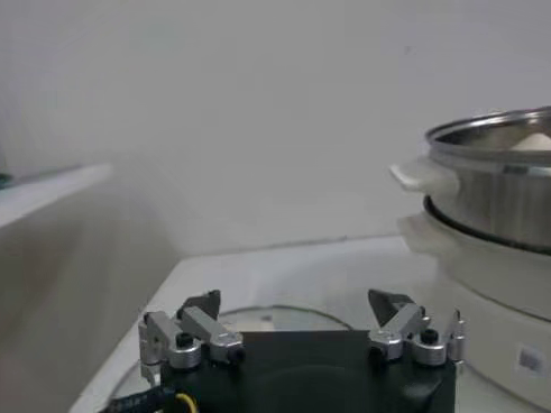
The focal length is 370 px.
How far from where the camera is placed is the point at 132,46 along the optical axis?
62.2cm

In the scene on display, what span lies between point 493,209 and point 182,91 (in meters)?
0.53

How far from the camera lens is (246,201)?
2.286 ft

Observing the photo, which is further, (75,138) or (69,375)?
(69,375)

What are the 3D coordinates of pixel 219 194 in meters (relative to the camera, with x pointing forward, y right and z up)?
(0.696, -0.106, 0.022)

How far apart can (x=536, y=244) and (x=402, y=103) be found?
0.41 m

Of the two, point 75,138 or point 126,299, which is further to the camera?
point 126,299

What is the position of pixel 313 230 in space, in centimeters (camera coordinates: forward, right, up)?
(70.5, 7.3, -4.6)

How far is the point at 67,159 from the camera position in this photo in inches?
27.27

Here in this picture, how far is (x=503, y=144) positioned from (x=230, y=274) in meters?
0.44

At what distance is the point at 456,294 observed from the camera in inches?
13.94

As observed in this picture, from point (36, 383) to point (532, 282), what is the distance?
40.26 inches

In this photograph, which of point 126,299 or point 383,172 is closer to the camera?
point 383,172

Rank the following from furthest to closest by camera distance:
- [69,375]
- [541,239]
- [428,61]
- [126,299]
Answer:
[69,375] > [126,299] > [428,61] > [541,239]

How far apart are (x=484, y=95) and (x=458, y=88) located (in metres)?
0.04

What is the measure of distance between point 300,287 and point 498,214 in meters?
0.33

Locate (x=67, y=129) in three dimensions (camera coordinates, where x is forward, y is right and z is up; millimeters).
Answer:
(676, -383, 141)

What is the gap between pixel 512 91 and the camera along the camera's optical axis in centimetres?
60.8

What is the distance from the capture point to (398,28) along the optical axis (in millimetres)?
585

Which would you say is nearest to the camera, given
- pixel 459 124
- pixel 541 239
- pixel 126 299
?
pixel 541 239

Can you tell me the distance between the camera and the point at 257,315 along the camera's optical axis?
497mm

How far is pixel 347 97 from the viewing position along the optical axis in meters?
0.63

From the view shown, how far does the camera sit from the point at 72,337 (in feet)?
2.67
